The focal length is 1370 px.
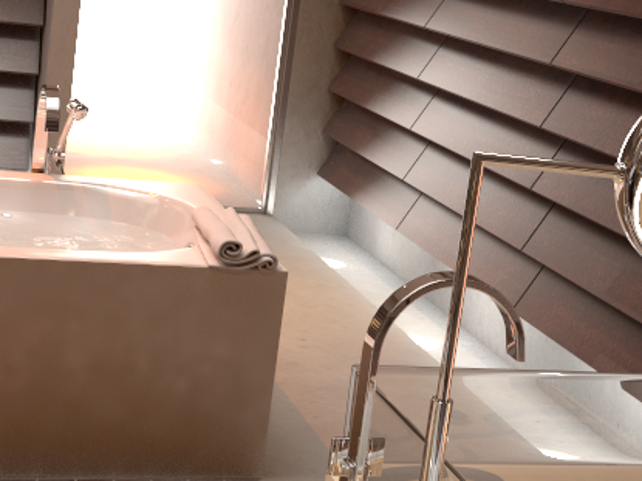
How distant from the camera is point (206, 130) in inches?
230

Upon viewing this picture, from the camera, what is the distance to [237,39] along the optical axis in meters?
5.79

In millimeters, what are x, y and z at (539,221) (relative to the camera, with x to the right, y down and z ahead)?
(656, -59, 4178)

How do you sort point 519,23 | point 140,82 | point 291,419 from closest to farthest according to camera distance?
1. point 291,419
2. point 519,23
3. point 140,82

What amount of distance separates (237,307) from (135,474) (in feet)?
1.45

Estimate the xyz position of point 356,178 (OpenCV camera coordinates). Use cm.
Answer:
(15, -26, 564)

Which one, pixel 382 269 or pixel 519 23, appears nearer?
pixel 519 23

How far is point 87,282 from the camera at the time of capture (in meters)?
2.98

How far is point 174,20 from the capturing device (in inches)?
224

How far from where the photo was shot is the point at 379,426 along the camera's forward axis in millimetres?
1440

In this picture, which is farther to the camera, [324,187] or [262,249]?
[324,187]

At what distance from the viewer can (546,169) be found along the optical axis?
46.0 inches

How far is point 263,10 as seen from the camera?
5.79 meters

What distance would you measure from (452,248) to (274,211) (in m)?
1.46

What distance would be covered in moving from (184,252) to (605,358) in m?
1.25

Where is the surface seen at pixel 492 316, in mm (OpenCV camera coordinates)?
(582, 254, 4735)

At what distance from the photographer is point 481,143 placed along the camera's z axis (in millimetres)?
4528

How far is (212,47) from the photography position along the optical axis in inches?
227

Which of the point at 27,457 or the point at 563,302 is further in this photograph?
the point at 563,302

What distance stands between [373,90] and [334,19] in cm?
52

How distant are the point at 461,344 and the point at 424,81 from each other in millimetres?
944

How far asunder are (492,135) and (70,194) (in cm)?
148

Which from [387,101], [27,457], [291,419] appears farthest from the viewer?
[387,101]
